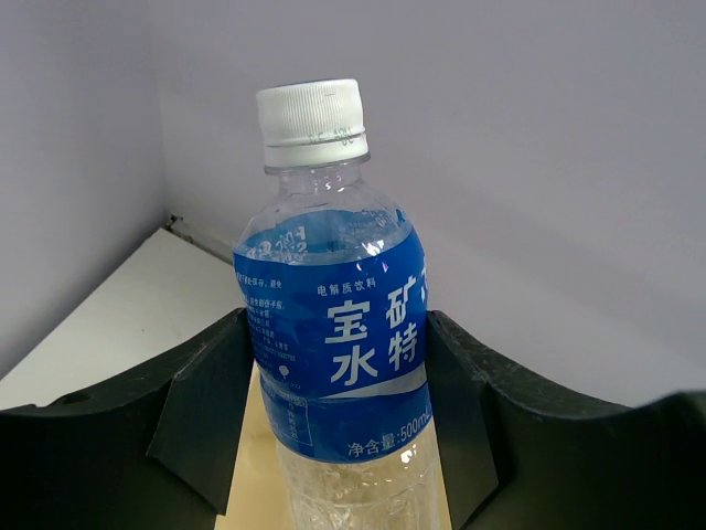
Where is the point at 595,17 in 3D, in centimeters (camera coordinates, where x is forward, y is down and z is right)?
(31.3, -18.6, 17.5)

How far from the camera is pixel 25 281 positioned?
479 millimetres

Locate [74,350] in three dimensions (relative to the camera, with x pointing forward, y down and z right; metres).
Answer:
(0.529, 0.098, -0.349)

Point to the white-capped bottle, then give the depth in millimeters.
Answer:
[331, 330], 114 millimeters

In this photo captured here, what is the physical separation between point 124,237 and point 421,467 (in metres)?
0.603

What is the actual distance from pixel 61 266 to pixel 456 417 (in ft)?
1.873

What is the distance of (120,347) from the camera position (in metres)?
0.547

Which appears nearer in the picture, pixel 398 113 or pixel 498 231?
pixel 398 113

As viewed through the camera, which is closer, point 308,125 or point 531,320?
point 308,125

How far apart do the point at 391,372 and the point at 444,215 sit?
1.262 feet

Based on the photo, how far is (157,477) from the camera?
7.8cm

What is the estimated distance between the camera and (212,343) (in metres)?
0.110

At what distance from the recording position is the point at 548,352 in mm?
572

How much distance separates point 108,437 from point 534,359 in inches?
23.89

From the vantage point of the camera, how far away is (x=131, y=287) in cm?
59.8

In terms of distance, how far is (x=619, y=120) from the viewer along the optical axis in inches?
13.90

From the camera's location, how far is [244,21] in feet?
1.371

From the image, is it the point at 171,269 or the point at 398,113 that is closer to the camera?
the point at 398,113
